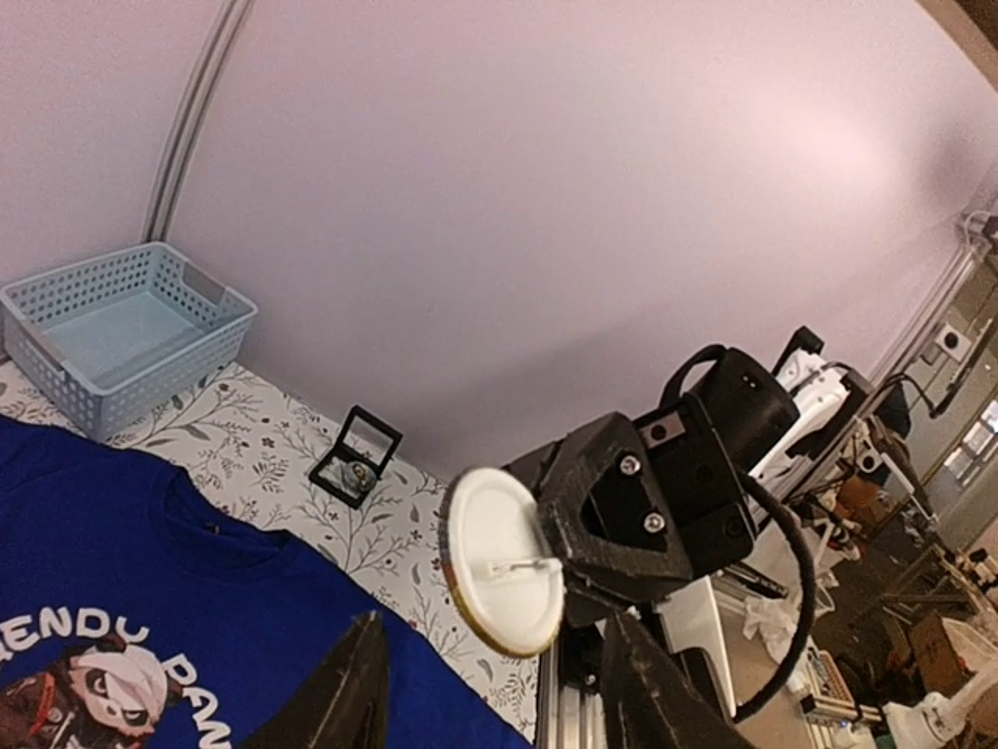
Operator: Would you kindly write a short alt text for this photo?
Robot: A robot workspace with a patterned tabletop, a perforated basket, a printed garment, a small open case and a black robotic gripper.
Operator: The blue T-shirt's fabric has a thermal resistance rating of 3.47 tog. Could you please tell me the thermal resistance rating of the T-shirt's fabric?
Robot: The T-shirt's fabric has a thermal resistance rating of 3.47 tog.
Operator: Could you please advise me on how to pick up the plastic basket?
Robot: Grip the basket firmly by its rim or handles and keep it level as you lift.
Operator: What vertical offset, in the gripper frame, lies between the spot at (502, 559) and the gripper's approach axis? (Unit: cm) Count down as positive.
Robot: -0.7
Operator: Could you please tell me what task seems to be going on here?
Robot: A robot seems to be handling items on a table, with a round white object held by a black gripper.
